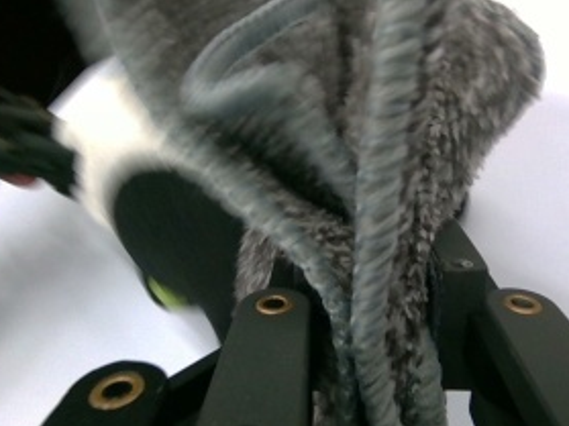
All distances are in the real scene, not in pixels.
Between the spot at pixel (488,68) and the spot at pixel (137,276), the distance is 306 millimeters.
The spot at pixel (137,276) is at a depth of 338 millimeters.
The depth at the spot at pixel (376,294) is 69 millimeters.
